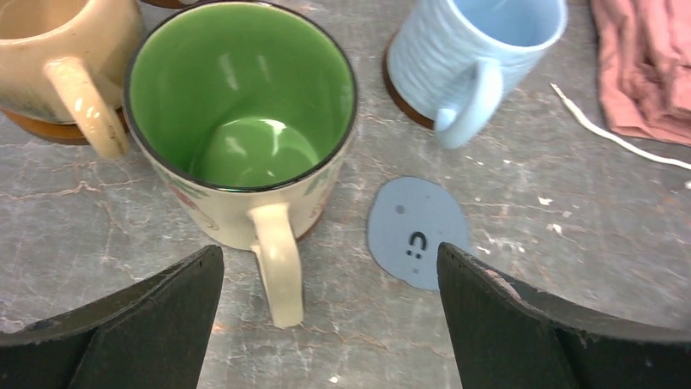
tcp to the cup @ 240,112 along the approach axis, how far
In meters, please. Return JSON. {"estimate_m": 0.133}
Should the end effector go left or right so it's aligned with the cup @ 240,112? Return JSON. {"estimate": "left"}
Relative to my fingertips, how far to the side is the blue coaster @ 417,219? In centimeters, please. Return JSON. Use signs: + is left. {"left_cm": -6.7}
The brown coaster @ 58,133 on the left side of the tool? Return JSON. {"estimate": true}
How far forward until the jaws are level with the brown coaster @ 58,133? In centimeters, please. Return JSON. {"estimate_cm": 11.2}
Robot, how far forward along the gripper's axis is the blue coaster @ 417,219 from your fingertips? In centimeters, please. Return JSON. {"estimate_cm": 9.3}
